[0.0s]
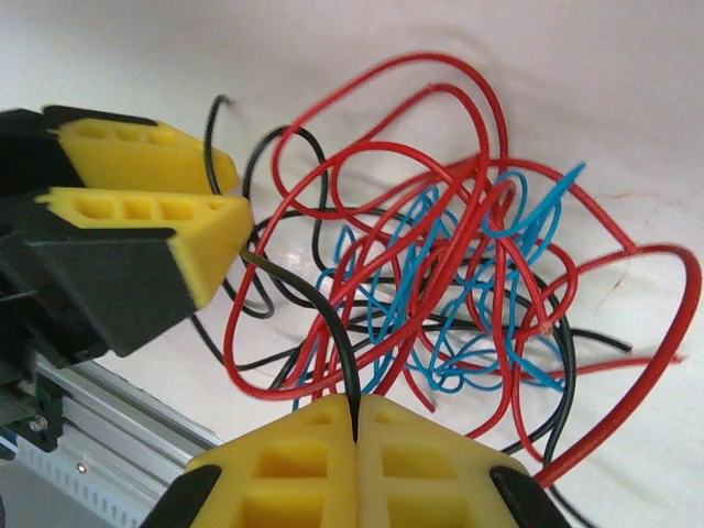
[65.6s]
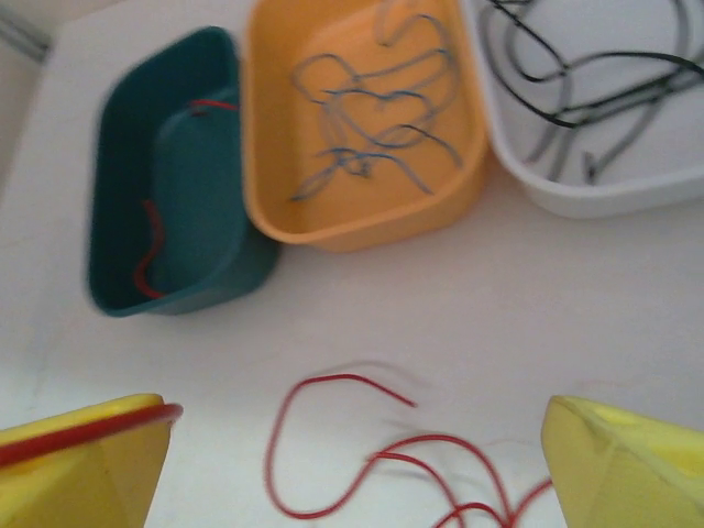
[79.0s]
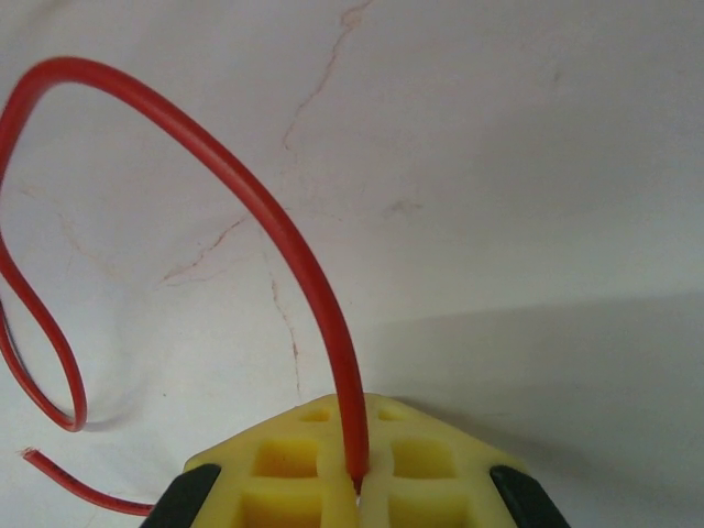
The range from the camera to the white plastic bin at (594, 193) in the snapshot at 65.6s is 8.2 in.
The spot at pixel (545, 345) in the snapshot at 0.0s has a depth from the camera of 7.3 in.
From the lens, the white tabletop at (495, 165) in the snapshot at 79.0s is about 3.2 in away.
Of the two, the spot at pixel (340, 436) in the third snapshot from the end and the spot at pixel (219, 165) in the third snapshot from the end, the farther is the spot at pixel (219, 165) in the third snapshot from the end.
